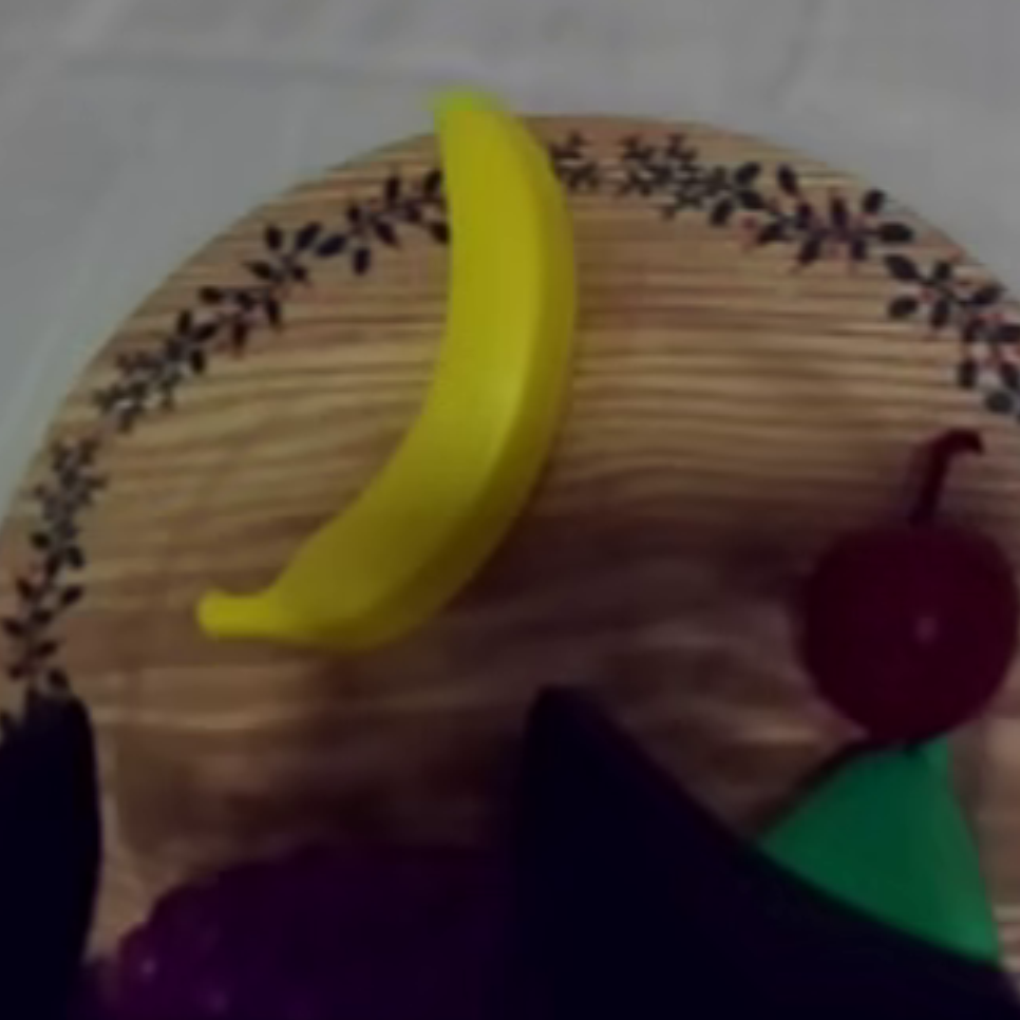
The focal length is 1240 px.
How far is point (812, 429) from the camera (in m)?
0.280
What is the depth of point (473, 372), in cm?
27.5
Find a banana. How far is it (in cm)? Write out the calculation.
Pixel: (391, 559)
Endpoints: (318, 647), (547, 160)
Apparent size = sqrt((547 - 318)^2 + (647 - 160)^2) = 538 px
True size: about 12.9 cm
Distance = focal length * true size / apparent size = 1240 * 12.9 / 538 = 29.7 cm
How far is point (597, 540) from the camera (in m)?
0.293
